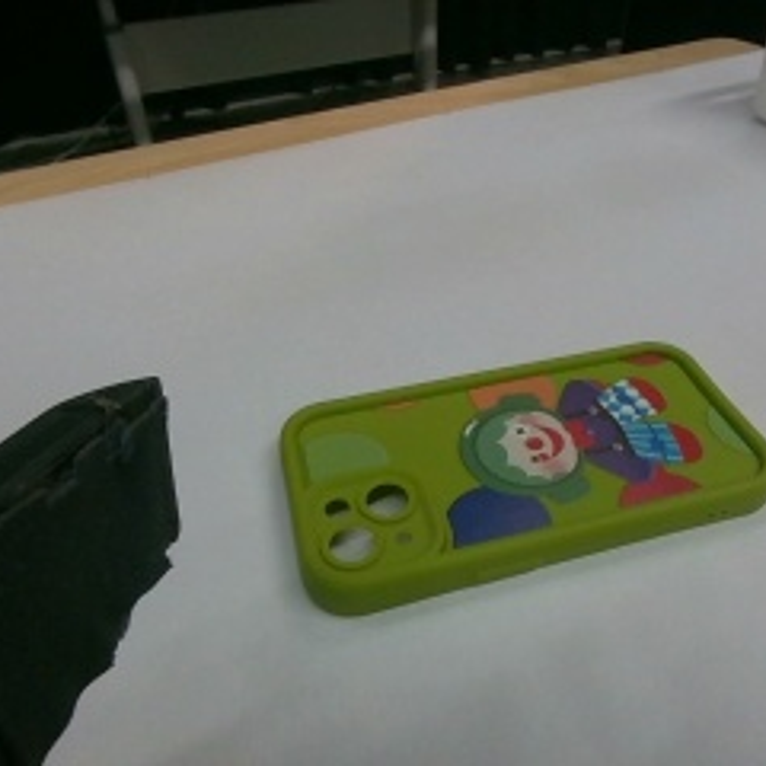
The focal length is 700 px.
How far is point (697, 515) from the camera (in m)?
0.210
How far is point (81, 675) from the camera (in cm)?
7.0
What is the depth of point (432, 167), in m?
0.408
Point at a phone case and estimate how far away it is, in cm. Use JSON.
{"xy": [477, 477], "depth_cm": 21.2}
